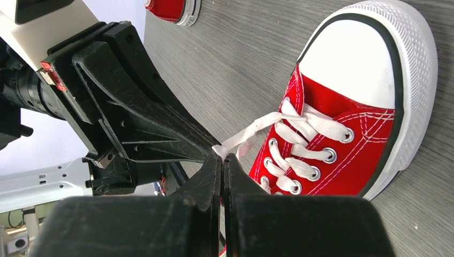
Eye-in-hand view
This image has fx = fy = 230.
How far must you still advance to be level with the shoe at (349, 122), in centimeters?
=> 0.7
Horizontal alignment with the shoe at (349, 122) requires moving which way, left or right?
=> right
